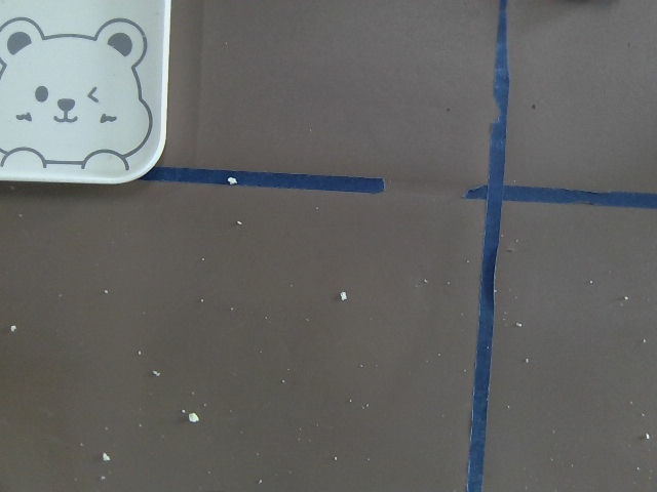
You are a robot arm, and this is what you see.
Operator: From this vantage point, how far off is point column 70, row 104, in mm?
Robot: 318 millimetres, roughly.
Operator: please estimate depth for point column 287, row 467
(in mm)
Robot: About 314 millimetres.
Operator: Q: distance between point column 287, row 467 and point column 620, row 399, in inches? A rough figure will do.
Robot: Somewhere around 9 inches.
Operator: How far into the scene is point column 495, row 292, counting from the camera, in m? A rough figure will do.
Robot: 0.31 metres, roughly.
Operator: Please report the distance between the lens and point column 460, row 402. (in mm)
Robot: Point column 460, row 402 sits about 310 millimetres away.
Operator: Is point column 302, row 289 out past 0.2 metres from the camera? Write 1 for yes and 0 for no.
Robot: 1
